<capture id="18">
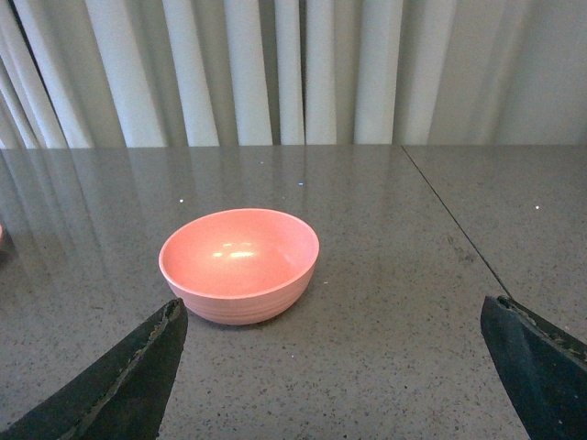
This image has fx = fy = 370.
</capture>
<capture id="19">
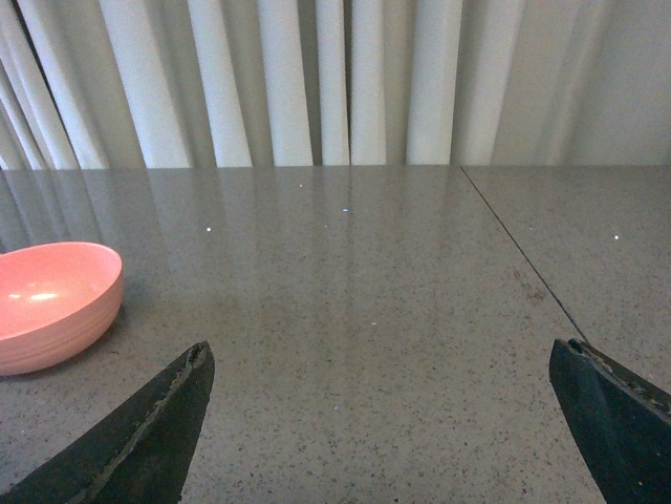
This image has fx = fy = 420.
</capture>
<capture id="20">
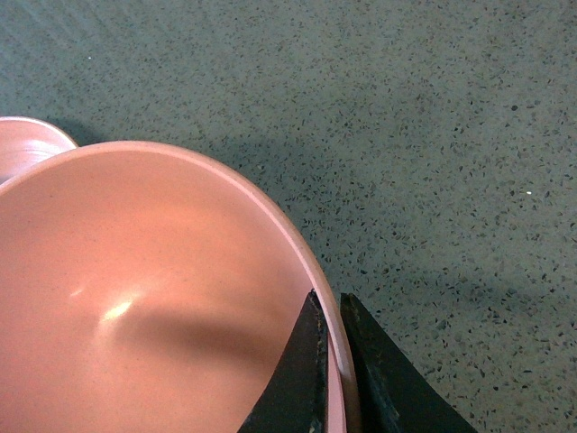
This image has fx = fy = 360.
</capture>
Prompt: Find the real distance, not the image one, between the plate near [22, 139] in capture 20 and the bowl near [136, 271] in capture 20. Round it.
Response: 0.17 m

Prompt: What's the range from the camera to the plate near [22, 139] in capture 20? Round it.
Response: 0.23 m

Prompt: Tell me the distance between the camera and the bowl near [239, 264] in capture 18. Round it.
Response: 0.37 m

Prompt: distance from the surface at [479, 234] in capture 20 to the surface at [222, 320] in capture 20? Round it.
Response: 0.12 m

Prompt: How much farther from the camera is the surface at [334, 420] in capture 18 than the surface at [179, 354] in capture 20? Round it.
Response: 0.10 m

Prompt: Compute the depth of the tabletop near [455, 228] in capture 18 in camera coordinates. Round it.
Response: 0.43 m

